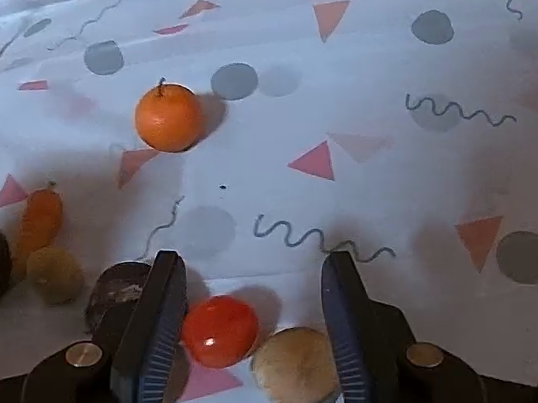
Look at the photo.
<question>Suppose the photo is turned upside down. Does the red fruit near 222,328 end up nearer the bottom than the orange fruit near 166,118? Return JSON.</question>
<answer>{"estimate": "no"}</answer>
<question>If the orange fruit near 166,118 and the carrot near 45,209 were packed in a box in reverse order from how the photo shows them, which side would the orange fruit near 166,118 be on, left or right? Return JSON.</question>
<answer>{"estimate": "left"}</answer>
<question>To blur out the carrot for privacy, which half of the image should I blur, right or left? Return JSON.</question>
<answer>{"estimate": "left"}</answer>
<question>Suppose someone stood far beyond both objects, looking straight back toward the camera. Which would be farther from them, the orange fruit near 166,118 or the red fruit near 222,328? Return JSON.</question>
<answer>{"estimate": "the red fruit"}</answer>
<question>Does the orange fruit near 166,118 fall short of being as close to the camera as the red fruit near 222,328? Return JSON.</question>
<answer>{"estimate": "yes"}</answer>
